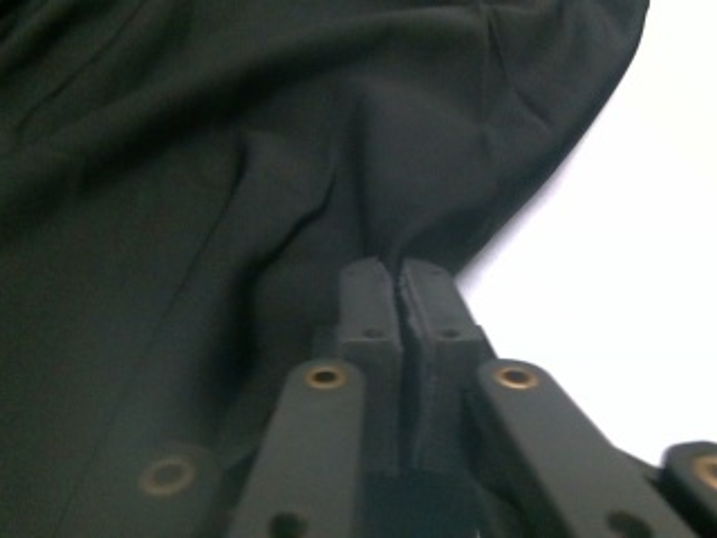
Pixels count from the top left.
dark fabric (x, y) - [151, 225]
